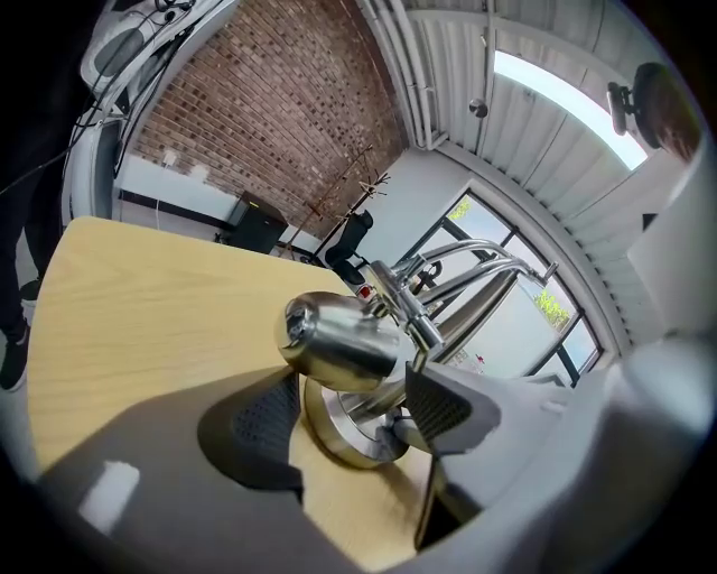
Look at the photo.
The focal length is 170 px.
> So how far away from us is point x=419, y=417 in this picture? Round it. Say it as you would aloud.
Seven centimetres.
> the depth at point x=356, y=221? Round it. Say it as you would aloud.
Two hundred nine centimetres.
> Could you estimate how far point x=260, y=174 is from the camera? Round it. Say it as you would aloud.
One hundred thirty-nine centimetres.
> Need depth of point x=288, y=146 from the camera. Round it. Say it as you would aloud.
One hundred thirty-five centimetres.
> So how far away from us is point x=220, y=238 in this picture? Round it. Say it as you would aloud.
One hundred thirty-four centimetres.
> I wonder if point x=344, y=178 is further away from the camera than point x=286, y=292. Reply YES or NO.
YES.
